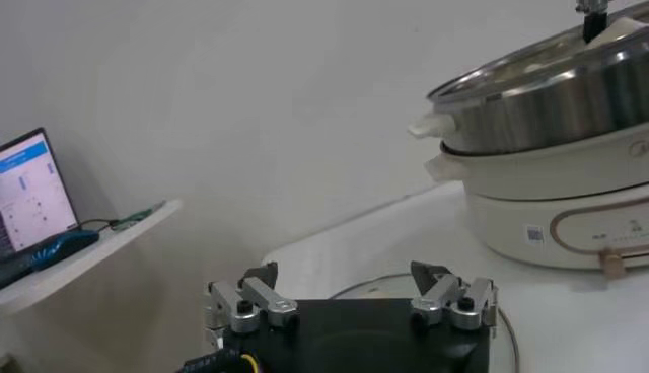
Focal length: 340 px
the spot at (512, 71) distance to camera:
49.9 centimeters
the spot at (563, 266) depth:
34.4 centimeters
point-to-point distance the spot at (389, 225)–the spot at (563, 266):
33.1 centimeters
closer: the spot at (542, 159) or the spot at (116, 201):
The spot at (542, 159)
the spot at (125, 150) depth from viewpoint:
76.8 centimeters
